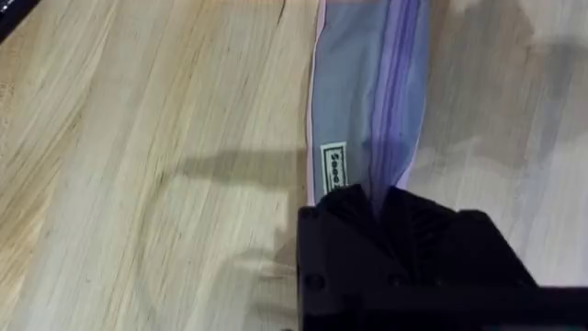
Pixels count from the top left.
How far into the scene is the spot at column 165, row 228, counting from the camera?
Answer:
27.4 centimetres
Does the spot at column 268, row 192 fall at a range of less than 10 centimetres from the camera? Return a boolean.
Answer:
False
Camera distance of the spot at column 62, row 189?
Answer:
27.8 centimetres
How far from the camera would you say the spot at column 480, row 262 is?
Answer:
10.9 centimetres
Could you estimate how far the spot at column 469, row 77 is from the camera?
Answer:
28.0 centimetres
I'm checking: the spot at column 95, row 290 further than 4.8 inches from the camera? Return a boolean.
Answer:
True
